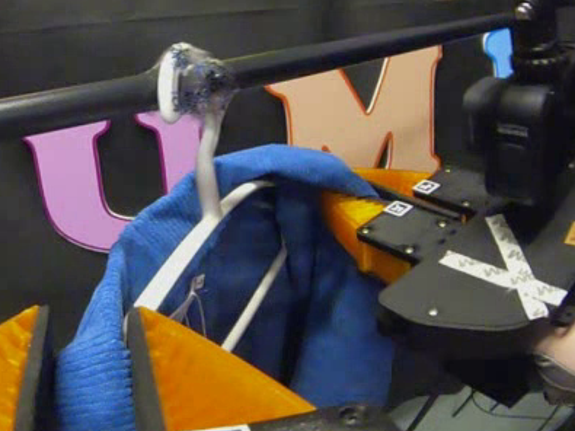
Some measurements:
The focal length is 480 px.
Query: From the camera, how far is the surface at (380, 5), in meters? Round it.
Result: Approximately 0.72 meters.
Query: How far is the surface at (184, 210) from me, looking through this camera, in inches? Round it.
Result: Approximately 8 inches.
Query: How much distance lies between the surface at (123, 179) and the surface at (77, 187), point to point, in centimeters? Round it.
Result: Approximately 7 centimeters.
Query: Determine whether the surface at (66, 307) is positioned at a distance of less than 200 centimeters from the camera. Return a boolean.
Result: True
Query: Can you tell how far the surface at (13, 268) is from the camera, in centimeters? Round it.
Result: Approximately 63 centimeters.
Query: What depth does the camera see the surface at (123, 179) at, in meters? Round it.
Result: Approximately 0.63 meters.
